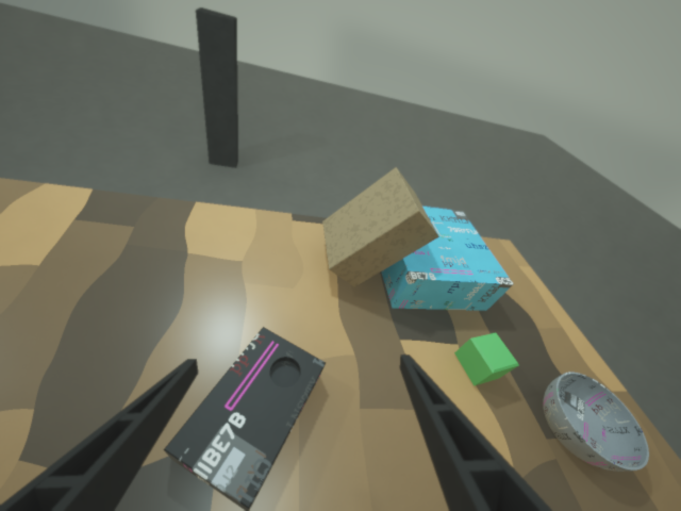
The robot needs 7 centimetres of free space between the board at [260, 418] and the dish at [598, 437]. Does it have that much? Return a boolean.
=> True
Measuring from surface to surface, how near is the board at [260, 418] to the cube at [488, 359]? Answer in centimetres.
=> 10 centimetres.
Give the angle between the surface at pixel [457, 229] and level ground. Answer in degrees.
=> 0 degrees.
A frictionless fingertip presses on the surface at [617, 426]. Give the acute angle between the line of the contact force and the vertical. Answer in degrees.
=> 73 degrees.
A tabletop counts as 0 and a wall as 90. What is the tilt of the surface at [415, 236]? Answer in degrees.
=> 90 degrees.
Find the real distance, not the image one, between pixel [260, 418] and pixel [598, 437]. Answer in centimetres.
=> 21 centimetres.
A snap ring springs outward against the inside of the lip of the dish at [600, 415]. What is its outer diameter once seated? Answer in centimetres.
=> 5 centimetres.
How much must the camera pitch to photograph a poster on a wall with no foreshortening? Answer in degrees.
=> 43 degrees.
